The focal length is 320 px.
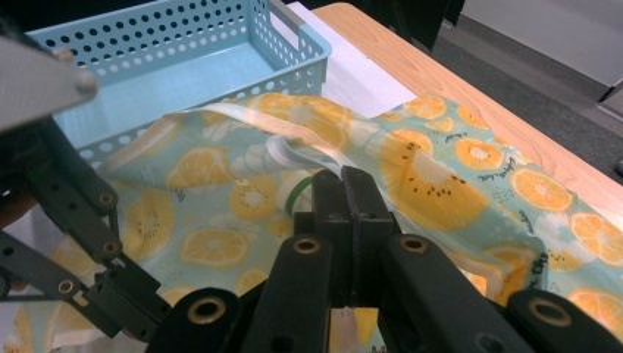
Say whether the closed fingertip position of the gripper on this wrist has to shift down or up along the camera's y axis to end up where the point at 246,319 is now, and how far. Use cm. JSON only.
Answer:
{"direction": "down", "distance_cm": 1.9}

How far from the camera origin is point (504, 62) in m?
1.514

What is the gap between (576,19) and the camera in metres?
1.275

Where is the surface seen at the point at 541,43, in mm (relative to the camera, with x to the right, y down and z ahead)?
(1031, -593, 1416)

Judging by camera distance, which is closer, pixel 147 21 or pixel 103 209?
pixel 103 209

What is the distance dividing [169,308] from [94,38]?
0.370 metres

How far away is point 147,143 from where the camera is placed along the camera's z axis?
16.3 centimetres

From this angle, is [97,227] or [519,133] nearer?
[97,227]

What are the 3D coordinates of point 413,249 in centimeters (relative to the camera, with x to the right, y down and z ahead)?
(2.2, 1.6, 7.0)

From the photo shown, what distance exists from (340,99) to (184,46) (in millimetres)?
224

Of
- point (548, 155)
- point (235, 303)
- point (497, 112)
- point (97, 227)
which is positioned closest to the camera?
point (235, 303)

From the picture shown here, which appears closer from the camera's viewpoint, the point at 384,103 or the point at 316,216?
the point at 316,216

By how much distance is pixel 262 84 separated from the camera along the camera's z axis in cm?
29.0

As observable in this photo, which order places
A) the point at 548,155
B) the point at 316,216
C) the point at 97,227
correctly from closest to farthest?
the point at 316,216
the point at 97,227
the point at 548,155

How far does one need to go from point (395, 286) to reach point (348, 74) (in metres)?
0.395

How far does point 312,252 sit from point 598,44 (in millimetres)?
1732

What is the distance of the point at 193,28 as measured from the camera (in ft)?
1.376

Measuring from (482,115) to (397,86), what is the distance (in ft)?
0.370

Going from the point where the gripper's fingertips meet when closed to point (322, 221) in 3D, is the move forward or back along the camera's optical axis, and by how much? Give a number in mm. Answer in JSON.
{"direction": "back", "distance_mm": 34}

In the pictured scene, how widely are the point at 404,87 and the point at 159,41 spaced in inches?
12.62

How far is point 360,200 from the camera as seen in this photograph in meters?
0.086

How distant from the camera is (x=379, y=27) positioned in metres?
0.535

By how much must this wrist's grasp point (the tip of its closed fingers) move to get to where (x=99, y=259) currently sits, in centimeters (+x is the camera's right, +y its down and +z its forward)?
(-10.0, 3.0, 2.5)

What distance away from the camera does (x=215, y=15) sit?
1.388 feet

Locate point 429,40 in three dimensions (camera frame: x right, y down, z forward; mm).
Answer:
(501, -571, 1338)

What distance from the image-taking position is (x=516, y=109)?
1322 mm

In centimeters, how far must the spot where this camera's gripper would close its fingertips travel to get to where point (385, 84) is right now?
33.5
